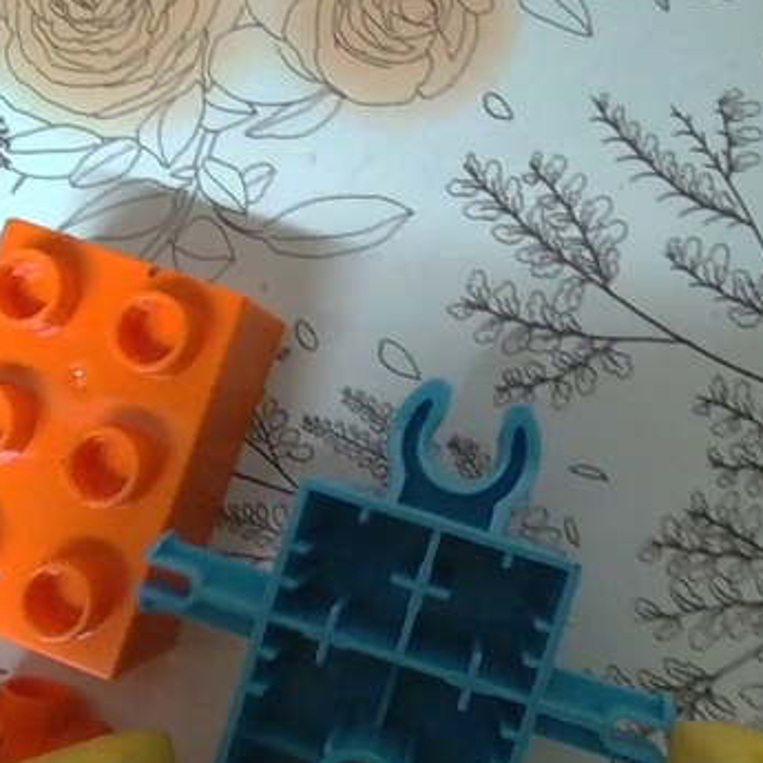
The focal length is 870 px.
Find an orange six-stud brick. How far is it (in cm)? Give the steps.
Position in the image: (74, 450)
Opposite edges: (9, 639), (149, 267)
Size in the image = √((149 − 9)² + (639 − 267)²) = 397 px
Actual size ≈ 4.6 cm
Depth = focal length × actual size ÷ size in the image = 870 × 4.6 ÷ 397 = 10.1 cm
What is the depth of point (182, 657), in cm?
11.8
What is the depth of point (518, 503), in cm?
10.4
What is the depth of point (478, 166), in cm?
11.7
